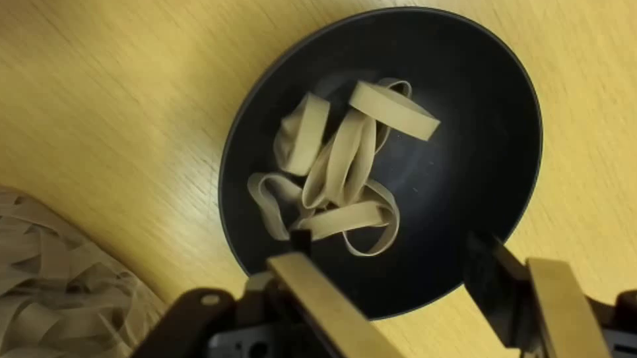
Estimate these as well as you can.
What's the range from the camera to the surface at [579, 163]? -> I'd estimate 351 millimetres.
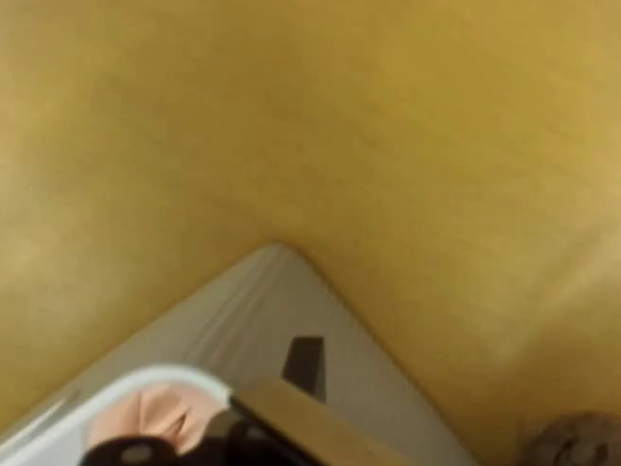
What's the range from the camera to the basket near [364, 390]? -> I'd estimate 315 millimetres.
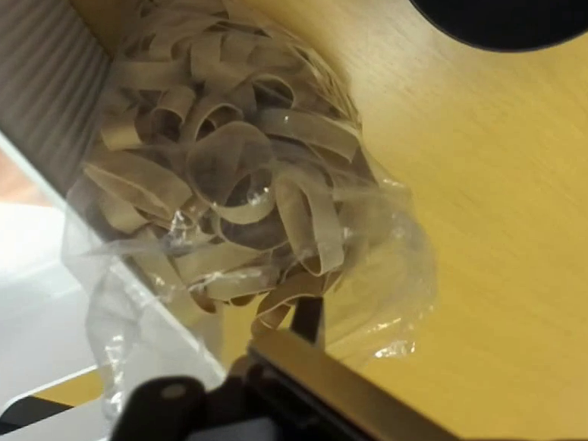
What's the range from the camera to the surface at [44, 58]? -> I'd estimate 292 millimetres.
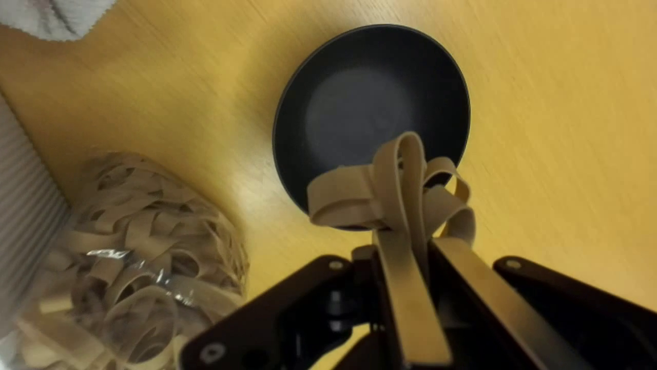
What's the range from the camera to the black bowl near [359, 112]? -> I'd estimate 359 millimetres.
